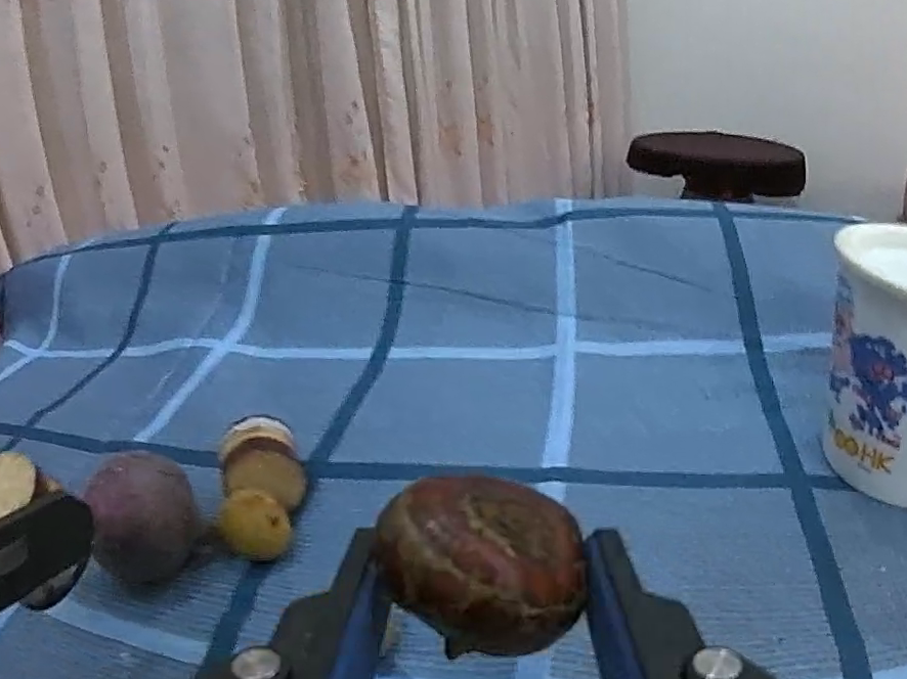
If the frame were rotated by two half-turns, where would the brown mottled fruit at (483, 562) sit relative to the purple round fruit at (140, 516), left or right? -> right
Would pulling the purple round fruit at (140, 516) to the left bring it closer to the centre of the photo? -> no
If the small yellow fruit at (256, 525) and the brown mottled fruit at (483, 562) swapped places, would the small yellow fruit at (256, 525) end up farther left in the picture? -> no
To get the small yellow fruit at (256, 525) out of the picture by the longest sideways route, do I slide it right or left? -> right
